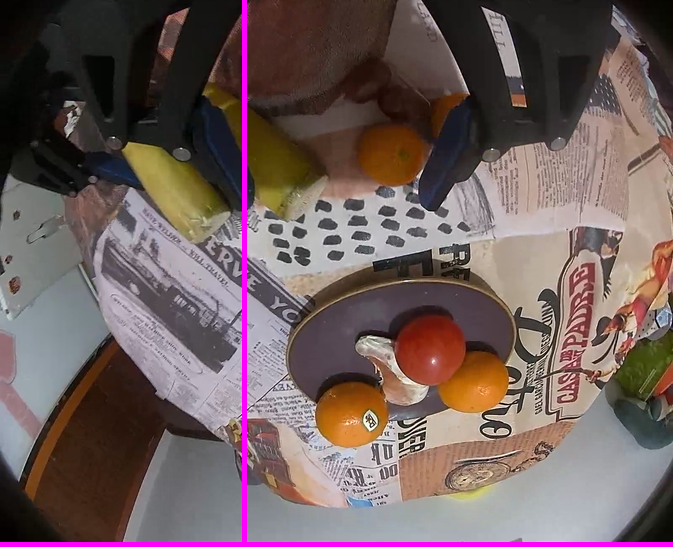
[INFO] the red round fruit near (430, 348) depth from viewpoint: 15 cm
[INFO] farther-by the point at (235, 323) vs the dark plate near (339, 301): 5 cm
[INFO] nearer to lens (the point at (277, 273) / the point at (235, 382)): The point at (277, 273)
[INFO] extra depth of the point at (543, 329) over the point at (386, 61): 8 cm
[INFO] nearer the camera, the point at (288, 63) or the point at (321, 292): The point at (288, 63)
